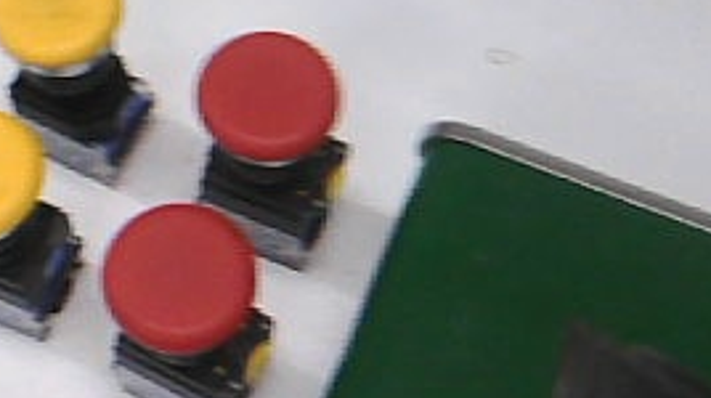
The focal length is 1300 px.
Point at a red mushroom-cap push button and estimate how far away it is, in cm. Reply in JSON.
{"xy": [189, 354], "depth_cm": 32.7}
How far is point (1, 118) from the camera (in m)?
0.333
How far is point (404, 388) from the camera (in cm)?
29.9
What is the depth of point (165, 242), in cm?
31.2
